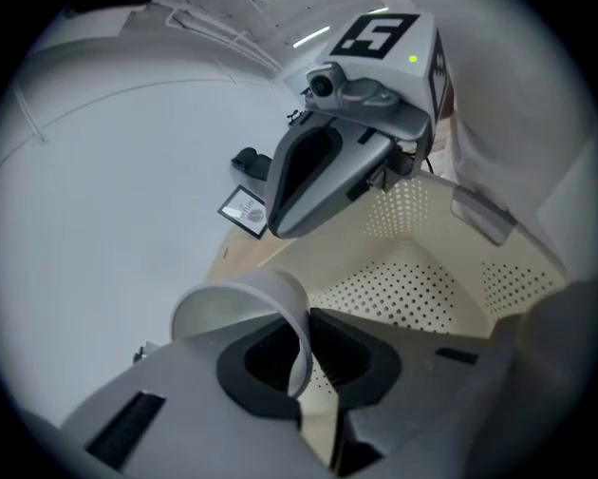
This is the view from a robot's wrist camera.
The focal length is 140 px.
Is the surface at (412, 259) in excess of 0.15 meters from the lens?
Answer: Yep.
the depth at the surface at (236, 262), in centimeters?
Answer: 61.1 centimeters.
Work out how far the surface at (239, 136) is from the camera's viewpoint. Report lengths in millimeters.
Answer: 1267 millimeters.
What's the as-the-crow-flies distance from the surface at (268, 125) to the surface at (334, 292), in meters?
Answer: 2.531 meters.
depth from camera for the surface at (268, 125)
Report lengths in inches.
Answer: 73.9 inches.
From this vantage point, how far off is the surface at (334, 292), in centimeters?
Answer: 27.6 centimeters.
